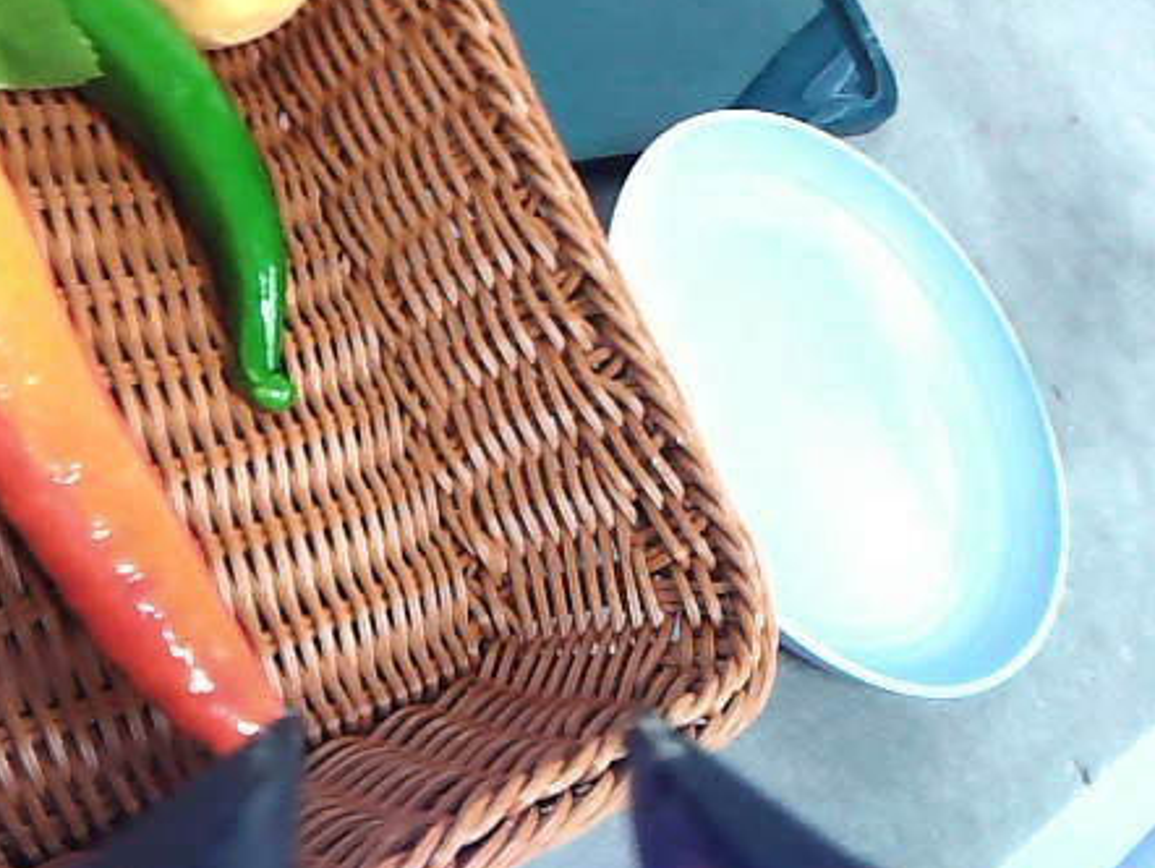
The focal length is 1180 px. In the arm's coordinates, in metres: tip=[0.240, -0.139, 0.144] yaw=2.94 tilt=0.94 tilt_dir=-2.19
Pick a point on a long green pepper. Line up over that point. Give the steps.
Long green pepper: at (147, 95)
Going straight down, the gripper lands at: (476, 796)
Error right in the image ≈ -0.028 m
Error up in the image ≈ 0.171 m
Image right, in the arm's axes = (cos(yaw), sin(yaw)) = (cos(2.94), sin(2.94)) = (-0.980, 0.200)
Image up, in the arm's axes = (-sin(yaw), cos(yaw)) = (-0.200, -0.980)
Move = error right * image right + error up * image up = -0.028 * (-0.980, 0.200) + 0.171 * (-0.200, -0.980) = (-0.007, -0.173) m
New position = tip + move = (0.240, -0.139) + (-0.007, -0.173) = (0.233, -0.312) m
Length of the move = sqrt((-0.007)^2 + (-0.173)^2) = 0.173 m
Already lined up (within 0.02 m)? 0.173 >= 0.02, so no
